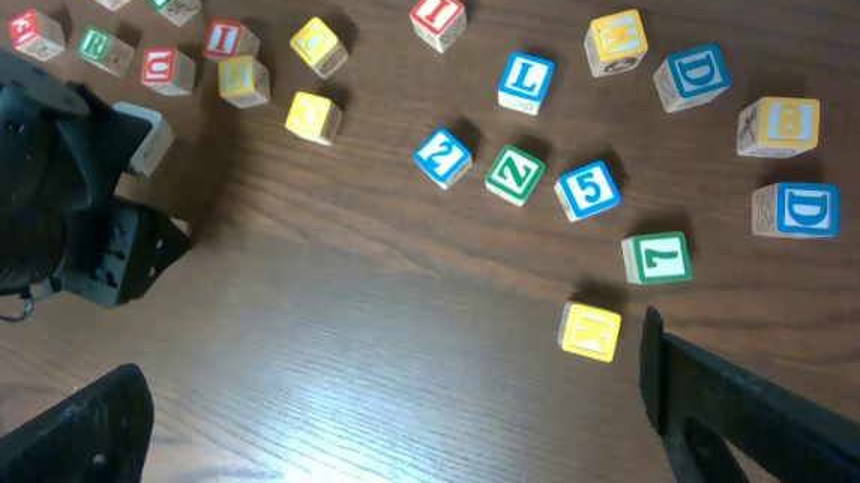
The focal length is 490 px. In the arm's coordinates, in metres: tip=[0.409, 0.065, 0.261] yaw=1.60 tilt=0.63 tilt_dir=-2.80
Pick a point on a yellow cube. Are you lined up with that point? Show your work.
Yellow cube: at (589, 330)
Going straight down, the gripper lands at: (463, 318)
Offset right in the picture ≈ 0.080 m
Offset up in the picture ≈ -0.004 m
Picture right, in the arm's axes = (cos(yaw), sin(yaw)) = (cos(1.60), sin(1.60)) = (-0.029, 1.000)
Picture up, in the arm's axes = (-sin(yaw), cos(yaw)) = (-1.000, -0.029)
Move = offset right × picture right + offset up × picture up = 0.080 × (-0.029, 1.000) + (-0.004) × (-1.000, -0.029) = (0.002, 0.080) m
New position = tip + move = (0.409, 0.065) + (0.002, 0.080) = (0.411, 0.145) m
Distance to move = √(0.002² + 0.080²) = 0.080 m
Lined up (within 0.02 m)? 0.080 ≥ 0.02, so no
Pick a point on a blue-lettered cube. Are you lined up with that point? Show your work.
Blue-lettered cube: at (692, 78)
Going straight down, the gripper lands at: (463, 318)
Offset right in the picture ≈ 0.150 m
Offset up in the picture ≈ 0.153 m
Picture right, in the arm's axes = (cos(yaw), sin(yaw)) = (cos(1.60), sin(1.60)) = (-0.029, 1.000)
Picture up, in the arm's axes = (-sin(yaw), cos(yaw)) = (-1.000, -0.029)
Move = offset right × picture right + offset up × picture up = 0.150 × (-0.029, 1.000) + 0.153 × (-1.000, -0.029) = (-0.157, 0.146) m
New position = tip + move = (0.409, 0.065) + (-0.157, 0.146) = (0.252, 0.211) m
Distance to move = √((-0.157)² + 0.146²) = 0.214 m
Lined up (within 0.02 m)? 0.214 ≥ 0.02, so no
